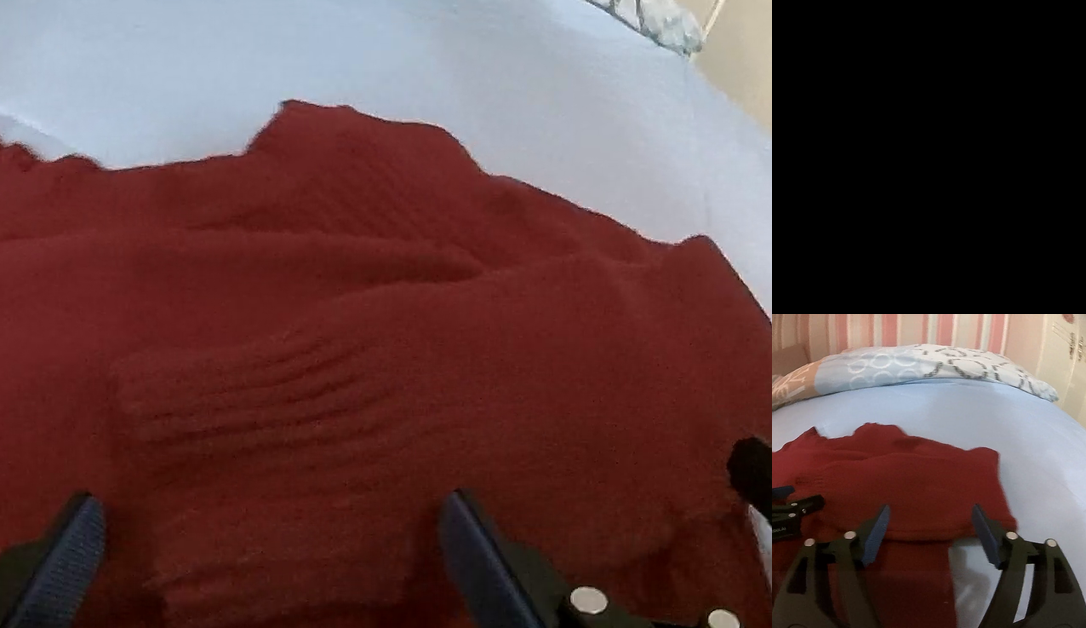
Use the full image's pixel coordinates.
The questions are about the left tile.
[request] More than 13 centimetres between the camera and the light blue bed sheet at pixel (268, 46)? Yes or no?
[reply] yes
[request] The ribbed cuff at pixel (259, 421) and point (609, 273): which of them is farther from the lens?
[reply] point (609, 273)
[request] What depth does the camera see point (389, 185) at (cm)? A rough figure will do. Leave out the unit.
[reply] 20
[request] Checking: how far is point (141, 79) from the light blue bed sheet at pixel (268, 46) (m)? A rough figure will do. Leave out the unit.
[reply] 0.09
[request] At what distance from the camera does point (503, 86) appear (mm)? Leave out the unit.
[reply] 341
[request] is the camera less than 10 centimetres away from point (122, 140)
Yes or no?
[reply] no
